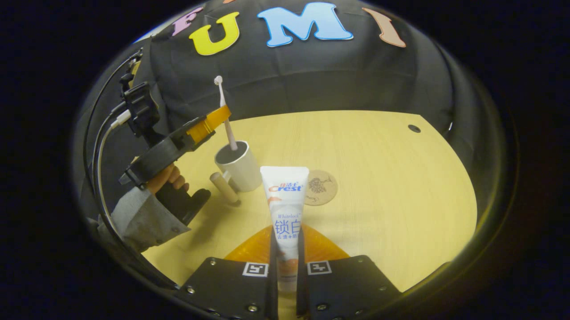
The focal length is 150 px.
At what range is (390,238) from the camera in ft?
0.555

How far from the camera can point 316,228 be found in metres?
0.228

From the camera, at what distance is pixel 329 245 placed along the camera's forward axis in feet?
0.304

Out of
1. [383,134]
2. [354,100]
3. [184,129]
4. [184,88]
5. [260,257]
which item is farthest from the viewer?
[184,88]

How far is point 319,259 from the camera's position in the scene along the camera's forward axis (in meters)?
0.074

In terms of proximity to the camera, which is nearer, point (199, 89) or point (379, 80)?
point (379, 80)

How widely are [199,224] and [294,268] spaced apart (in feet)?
0.889

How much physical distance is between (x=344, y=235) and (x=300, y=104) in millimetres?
586

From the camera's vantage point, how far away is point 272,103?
0.612 metres

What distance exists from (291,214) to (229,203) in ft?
0.793

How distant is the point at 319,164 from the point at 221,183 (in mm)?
228

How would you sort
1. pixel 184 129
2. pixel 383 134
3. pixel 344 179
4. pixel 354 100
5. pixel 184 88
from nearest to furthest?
pixel 184 129, pixel 344 179, pixel 383 134, pixel 354 100, pixel 184 88

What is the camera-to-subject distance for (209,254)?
0.206 m

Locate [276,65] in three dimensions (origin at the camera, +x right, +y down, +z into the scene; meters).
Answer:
(-0.039, -0.475, 0.470)

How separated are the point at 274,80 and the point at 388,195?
0.629 metres

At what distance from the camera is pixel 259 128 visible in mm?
537

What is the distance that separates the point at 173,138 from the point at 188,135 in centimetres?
2.1

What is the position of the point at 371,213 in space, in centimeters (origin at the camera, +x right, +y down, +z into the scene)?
(16.2, 10.6, 22.0)

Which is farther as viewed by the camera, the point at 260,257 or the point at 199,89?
the point at 199,89

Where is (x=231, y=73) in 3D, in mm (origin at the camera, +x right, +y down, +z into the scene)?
(-262, -496, 522)

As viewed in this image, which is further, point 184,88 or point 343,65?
point 184,88

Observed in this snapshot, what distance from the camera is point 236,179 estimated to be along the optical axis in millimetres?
278

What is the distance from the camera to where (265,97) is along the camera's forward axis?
0.595 m
